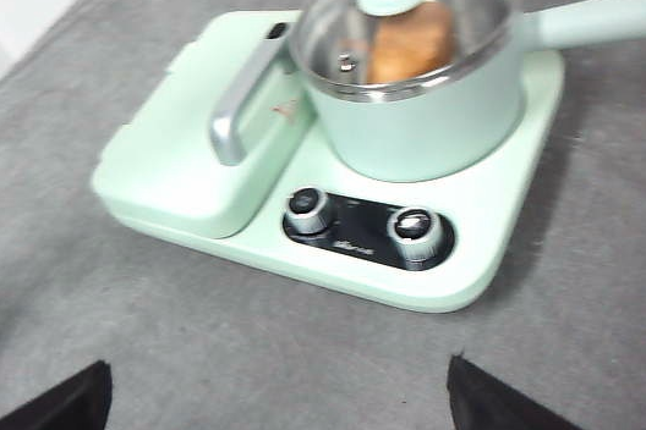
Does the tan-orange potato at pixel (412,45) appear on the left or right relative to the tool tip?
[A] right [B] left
A
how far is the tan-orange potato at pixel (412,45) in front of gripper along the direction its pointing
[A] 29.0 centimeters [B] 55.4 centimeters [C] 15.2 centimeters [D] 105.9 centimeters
A
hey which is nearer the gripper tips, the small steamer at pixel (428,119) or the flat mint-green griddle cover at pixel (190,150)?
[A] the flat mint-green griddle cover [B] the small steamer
B
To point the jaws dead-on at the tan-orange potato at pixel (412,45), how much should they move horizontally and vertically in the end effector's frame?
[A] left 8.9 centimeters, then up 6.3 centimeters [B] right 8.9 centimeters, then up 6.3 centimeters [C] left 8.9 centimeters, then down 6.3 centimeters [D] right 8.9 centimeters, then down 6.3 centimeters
B
